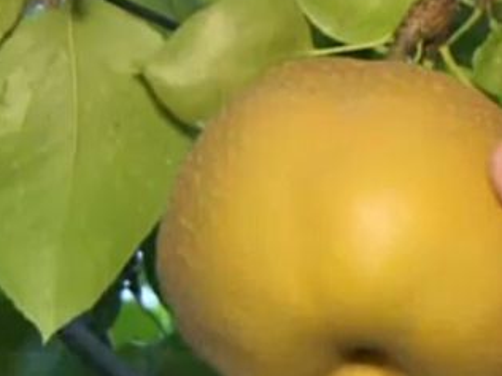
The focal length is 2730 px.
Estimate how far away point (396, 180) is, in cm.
76.6
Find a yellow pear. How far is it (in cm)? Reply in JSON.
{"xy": [366, 256], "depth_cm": 76.6}
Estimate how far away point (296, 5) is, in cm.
85.9
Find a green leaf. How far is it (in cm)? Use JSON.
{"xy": [65, 159], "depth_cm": 86.0}
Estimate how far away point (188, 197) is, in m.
0.794
